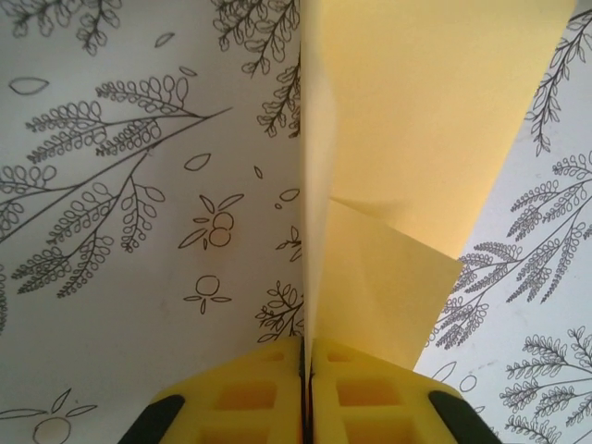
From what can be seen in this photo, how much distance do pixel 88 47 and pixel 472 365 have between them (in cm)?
13.7

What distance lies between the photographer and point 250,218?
9.1cm

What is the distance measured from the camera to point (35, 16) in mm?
73

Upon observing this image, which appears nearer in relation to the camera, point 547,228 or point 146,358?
point 146,358

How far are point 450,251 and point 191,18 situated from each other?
0.092 metres

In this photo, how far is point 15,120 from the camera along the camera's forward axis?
0.246 ft

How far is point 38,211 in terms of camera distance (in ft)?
0.259

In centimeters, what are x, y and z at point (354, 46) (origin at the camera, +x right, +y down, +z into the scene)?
(1.4, -4.4, 8.9)

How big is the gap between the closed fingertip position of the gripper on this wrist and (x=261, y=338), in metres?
0.013

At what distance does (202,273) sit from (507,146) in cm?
9.3

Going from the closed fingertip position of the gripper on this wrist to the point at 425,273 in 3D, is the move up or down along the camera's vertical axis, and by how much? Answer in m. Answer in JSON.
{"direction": "up", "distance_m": 0.020}

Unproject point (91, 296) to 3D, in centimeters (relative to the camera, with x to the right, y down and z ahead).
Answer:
(-4.9, 1.8, 8.5)

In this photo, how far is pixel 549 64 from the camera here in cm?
10.3

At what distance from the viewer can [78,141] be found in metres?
0.078

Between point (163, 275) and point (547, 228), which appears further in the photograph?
point (547, 228)

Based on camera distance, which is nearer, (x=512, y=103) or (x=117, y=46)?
(x=117, y=46)

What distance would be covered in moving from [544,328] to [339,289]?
77mm

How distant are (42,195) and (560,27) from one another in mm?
142

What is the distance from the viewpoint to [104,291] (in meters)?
0.085

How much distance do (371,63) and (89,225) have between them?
0.078m

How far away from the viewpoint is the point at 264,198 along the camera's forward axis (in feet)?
0.297

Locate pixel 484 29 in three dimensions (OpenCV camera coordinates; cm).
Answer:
(4.9, -5.2, 9.5)

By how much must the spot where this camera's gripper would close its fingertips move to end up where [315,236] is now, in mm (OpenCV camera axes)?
(3, -31, 3)

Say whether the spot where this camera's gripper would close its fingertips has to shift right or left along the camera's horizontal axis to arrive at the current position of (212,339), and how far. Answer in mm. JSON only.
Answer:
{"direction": "left", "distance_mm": 25}

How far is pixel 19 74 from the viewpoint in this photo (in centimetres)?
7.4
